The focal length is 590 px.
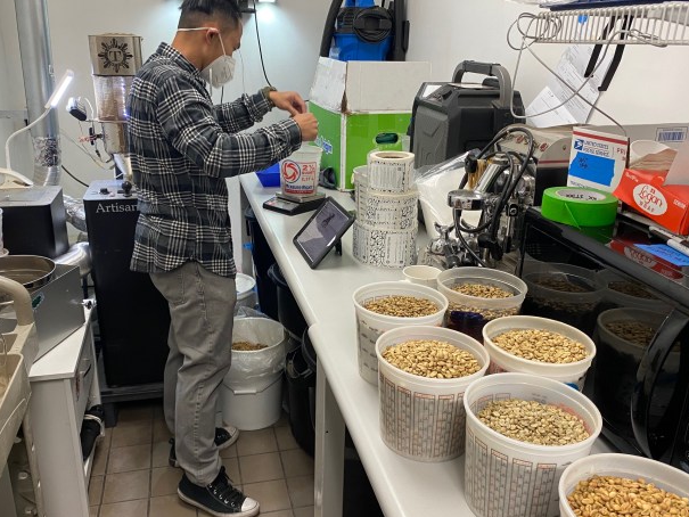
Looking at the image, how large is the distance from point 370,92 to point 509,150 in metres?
1.01

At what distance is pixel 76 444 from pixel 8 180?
3.51 feet

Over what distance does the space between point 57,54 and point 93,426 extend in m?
2.01

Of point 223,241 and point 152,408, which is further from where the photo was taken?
point 152,408

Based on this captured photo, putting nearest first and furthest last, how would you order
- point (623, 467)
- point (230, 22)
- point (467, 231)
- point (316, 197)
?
point (623, 467), point (467, 231), point (230, 22), point (316, 197)

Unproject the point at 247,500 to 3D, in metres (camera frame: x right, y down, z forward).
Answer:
(-0.32, 0.81, 1.98)

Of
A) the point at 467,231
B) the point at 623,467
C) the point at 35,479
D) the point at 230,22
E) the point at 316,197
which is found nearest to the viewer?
the point at 623,467

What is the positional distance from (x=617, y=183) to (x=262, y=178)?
69.0 inches

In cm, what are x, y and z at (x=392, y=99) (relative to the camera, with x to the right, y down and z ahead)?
(18, -60, 223)

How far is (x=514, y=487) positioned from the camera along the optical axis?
2.30 feet

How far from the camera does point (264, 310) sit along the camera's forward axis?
2.99m

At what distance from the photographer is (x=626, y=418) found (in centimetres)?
83

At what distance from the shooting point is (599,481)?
25.8 inches

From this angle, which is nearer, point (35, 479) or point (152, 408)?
point (35, 479)

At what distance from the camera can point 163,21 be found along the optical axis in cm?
317

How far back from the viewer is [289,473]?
2.18 m

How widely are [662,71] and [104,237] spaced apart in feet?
6.17

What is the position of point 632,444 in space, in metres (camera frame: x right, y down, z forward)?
(0.40, 0.26, 0.82)

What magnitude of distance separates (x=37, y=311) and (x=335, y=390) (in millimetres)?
1121

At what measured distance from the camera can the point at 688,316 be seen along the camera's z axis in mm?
718

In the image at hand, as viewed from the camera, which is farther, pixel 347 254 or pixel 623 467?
pixel 347 254

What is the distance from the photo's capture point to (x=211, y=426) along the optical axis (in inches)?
77.1

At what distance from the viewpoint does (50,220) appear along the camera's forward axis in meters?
2.05
